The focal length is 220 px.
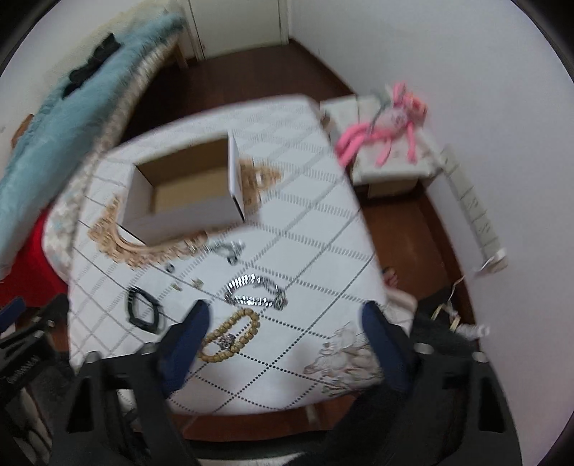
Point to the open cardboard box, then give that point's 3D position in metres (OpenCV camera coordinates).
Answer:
(183, 190), at (-0.174, -0.091, 0.343)

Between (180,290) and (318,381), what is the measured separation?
0.727ft

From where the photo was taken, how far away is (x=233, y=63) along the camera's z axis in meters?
1.386

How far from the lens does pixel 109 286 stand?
0.286 meters

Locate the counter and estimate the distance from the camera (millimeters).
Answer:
(305, 229), 309 millimeters

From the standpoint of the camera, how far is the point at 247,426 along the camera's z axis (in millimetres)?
547

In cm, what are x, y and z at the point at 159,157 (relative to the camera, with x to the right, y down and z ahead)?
(-20.5, -13.9, 29.8)

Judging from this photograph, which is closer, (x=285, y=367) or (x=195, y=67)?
(x=285, y=367)

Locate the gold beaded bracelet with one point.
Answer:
[231, 337]

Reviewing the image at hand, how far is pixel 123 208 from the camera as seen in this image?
0.847ft

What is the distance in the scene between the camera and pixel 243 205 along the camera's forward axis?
31.8cm

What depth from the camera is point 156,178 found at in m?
0.336

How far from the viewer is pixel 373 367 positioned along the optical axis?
0.776 feet

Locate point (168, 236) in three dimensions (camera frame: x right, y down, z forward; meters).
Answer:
(-0.181, -0.012, 0.309)

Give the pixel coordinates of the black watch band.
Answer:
(144, 310)

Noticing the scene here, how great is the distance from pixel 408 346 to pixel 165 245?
338mm

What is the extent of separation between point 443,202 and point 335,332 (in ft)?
2.328

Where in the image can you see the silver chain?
(257, 290)

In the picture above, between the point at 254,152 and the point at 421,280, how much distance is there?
717mm

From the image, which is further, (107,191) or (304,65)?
(304,65)

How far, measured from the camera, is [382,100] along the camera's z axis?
69.6cm

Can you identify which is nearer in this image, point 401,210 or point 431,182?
point 431,182
